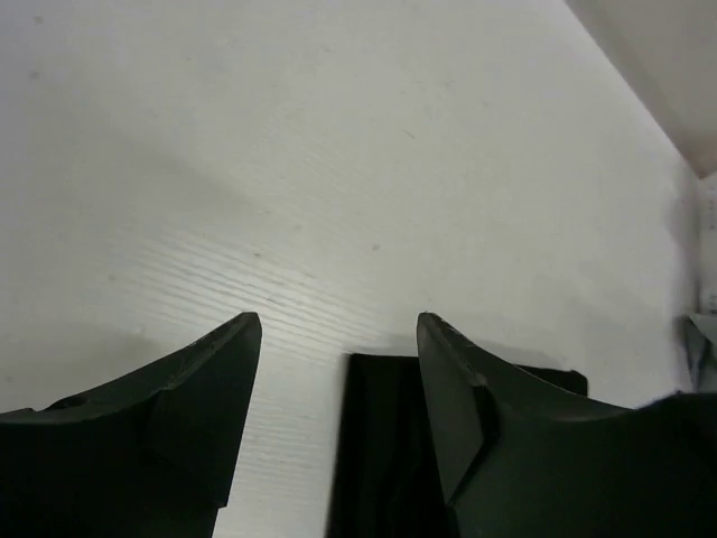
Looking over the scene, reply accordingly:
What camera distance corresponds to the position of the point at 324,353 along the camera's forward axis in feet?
0.788

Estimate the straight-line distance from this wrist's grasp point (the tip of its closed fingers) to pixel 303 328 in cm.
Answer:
8.8

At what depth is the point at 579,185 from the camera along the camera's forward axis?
433 millimetres

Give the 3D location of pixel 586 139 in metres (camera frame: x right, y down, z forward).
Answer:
(0.248, -0.142, 0.455)

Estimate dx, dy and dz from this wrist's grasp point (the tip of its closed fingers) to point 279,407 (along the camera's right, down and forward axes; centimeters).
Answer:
(-3.1, 5.0, 7.2)

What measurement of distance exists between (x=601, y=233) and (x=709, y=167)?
0.375m

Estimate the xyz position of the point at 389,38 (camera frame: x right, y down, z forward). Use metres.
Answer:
(0.027, -0.162, 0.296)

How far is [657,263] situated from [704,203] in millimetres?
205

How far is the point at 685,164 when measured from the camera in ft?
2.079

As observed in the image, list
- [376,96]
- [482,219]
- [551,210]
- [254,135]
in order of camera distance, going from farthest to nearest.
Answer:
[551,210]
[482,219]
[376,96]
[254,135]

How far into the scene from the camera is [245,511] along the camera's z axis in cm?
20.6

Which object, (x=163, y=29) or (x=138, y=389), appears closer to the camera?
(x=138, y=389)

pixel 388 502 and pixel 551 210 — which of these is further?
pixel 551 210

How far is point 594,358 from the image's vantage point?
1.356ft

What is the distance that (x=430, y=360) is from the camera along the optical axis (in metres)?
0.126

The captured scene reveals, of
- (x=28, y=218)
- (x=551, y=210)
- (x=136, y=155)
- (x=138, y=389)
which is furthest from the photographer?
(x=551, y=210)

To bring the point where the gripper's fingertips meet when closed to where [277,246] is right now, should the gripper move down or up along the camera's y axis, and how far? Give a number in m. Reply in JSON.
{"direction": "up", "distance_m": 0.032}

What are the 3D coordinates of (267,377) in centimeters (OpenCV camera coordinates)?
(-4.2, 5.1, 22.0)

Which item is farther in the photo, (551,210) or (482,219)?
(551,210)

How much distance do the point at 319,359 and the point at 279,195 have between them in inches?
3.59

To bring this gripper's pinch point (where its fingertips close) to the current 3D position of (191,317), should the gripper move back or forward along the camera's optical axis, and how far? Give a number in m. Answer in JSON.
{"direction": "forward", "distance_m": 0.052}

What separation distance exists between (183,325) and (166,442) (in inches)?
5.06

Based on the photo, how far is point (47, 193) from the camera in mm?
174

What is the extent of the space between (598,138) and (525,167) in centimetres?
16.0

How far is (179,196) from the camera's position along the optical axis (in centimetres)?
20.4

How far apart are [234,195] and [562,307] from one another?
1.011 ft

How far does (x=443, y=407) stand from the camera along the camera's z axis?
0.360ft
